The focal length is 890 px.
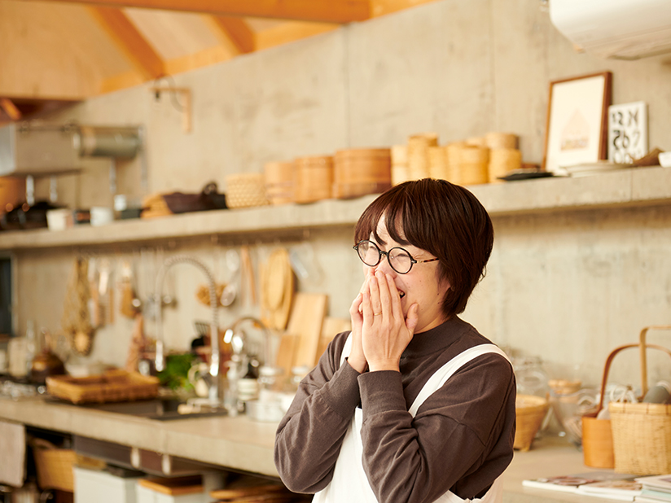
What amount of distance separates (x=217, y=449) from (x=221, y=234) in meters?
1.99

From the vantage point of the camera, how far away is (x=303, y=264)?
4564 mm

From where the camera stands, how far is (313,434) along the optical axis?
1.55 metres

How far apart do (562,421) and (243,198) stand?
1.87 meters

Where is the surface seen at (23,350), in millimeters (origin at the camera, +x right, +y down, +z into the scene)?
(-2155, 683, 6174)

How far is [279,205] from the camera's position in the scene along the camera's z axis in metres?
4.05

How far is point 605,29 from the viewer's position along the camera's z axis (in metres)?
2.61

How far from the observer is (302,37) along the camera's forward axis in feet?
15.2

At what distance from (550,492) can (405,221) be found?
121 cm

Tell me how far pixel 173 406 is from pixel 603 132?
2.49 m

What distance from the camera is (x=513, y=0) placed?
3.53 m

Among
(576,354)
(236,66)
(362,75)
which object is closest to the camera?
(576,354)

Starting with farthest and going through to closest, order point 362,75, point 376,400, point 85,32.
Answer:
point 85,32 > point 362,75 > point 376,400

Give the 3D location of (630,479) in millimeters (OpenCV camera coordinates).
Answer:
(833, 645, 2510)

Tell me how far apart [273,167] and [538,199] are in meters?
1.47

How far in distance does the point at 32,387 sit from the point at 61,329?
1.52m

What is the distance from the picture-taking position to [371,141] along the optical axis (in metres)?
4.19

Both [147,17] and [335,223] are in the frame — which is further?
[147,17]

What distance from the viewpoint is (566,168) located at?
2840 millimetres

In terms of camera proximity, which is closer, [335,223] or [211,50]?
[335,223]

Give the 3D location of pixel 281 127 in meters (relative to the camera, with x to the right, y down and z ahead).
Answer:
(-0.29, -0.66, 4.76)

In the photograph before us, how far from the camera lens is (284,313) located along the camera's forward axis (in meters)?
4.60

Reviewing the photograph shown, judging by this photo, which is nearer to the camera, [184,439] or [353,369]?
[353,369]
